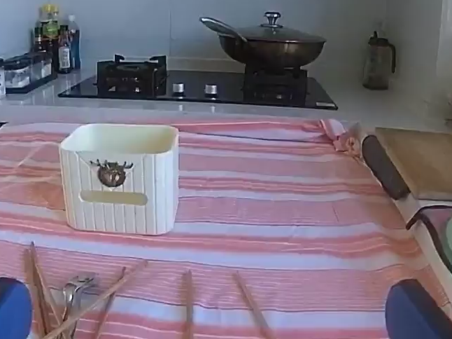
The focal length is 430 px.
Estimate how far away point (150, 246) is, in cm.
58.4
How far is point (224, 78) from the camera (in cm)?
141.2
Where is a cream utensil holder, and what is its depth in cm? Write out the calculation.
Position in the image: (118, 169)
Endpoints: (62, 179), (178, 179)
Size in pixels = 178 − 62 = 116 px
True size ≈ 16.6 cm
Distance from the camera = focal length × true size / size in pixels = 430 × 16.6 / 116 = 61.5 cm
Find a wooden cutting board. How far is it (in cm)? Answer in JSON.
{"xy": [437, 165], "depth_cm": 67.6}
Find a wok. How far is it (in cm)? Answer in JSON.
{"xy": [270, 45], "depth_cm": 112.9}
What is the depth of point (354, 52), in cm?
149.7
